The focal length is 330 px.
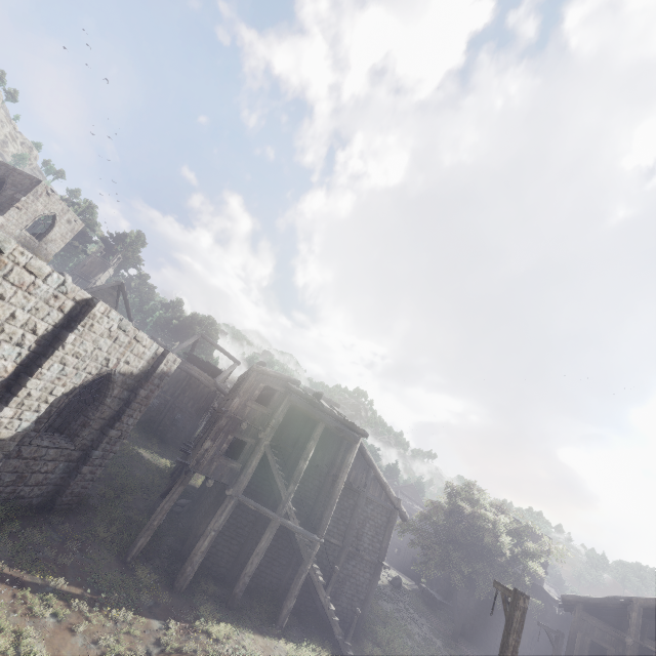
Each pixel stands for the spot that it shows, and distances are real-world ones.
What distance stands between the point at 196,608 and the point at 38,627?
570 centimetres

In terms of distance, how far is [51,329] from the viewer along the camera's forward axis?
10414 mm

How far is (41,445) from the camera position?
1175cm

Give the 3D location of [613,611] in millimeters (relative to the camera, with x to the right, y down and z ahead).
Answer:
(17270, 17146, 19844)

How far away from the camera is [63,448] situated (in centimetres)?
1273

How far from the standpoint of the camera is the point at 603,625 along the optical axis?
60.5 ft

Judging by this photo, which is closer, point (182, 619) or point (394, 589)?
point (182, 619)

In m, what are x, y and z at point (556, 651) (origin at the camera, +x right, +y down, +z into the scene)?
(12.21, 17.32, 17.56)

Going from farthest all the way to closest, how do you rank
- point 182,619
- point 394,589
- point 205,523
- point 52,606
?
point 394,589 → point 205,523 → point 182,619 → point 52,606

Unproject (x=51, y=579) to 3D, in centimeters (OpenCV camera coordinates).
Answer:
(-872, 795, 1036)

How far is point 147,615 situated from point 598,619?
937 inches

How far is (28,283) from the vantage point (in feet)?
30.3

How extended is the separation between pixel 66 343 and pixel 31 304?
1631 mm

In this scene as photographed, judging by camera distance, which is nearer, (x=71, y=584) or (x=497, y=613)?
(x=71, y=584)

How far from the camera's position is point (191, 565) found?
13.6 m

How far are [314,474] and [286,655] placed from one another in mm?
7369

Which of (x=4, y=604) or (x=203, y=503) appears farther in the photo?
(x=203, y=503)

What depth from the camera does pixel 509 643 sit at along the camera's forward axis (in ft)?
26.1

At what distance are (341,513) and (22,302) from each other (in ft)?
57.1

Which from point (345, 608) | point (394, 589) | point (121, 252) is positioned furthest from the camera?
point (121, 252)

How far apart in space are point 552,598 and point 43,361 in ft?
117

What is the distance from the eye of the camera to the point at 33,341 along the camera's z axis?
33.0 ft

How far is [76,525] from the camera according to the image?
43.7 ft
